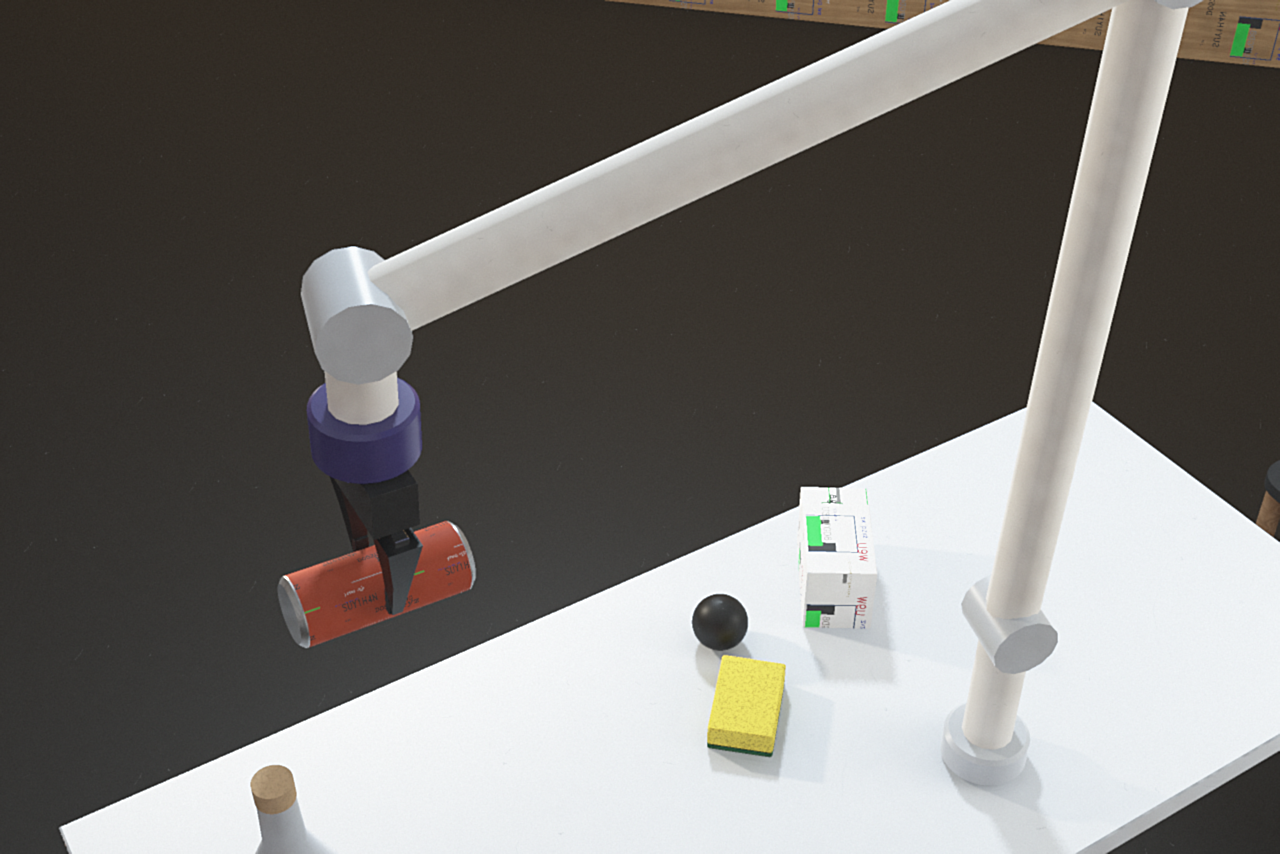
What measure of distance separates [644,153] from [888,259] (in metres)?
2.555

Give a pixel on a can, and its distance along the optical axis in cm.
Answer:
[361,586], 115.0 cm

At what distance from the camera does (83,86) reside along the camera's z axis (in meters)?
4.123

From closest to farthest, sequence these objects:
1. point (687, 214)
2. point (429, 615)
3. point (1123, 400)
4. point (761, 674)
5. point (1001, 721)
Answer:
point (1001, 721)
point (761, 674)
point (429, 615)
point (1123, 400)
point (687, 214)

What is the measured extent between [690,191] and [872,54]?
0.461 ft

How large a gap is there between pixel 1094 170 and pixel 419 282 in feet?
1.543

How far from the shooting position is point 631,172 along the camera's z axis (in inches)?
39.85

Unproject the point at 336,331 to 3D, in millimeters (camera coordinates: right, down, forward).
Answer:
(-185, -58, 996)

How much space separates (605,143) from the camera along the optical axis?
12.779 feet

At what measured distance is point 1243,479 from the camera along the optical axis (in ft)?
9.694

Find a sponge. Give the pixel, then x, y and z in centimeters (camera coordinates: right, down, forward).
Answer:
(746, 706), at (10.0, 26.4, 154.6)

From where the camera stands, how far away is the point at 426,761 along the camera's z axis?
5.027 ft

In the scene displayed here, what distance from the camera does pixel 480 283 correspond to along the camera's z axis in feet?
3.337

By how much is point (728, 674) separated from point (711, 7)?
3.180 meters

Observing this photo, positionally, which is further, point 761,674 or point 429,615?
point 429,615

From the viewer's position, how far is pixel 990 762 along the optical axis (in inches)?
58.55

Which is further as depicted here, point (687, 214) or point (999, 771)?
point (687, 214)

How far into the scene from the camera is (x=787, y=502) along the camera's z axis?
2.910 meters

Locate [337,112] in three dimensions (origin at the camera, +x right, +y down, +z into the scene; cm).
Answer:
(-74.1, -77.1, 401.6)
